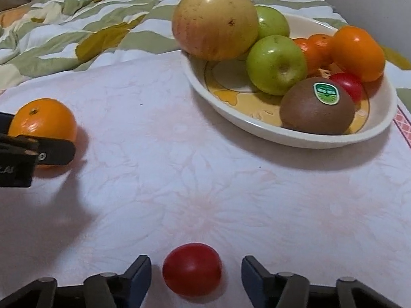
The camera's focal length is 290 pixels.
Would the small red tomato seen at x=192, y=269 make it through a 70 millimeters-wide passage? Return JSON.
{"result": true}
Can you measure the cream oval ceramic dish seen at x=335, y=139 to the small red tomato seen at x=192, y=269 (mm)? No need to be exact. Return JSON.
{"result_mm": 126}
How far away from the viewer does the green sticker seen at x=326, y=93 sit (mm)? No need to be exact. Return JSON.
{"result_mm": 176}
